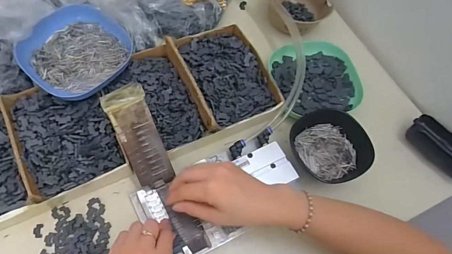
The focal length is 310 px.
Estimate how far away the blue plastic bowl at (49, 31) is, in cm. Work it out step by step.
Edges: (36, 85), (110, 17)
Real span ≈ 14.5 cm
Span in pixels = √((110 - 36)² + (85 - 17)²) = 100 px
Depth = focal length · real span / span in pixels = 310 · 14.5 / 100 = 45.0 cm
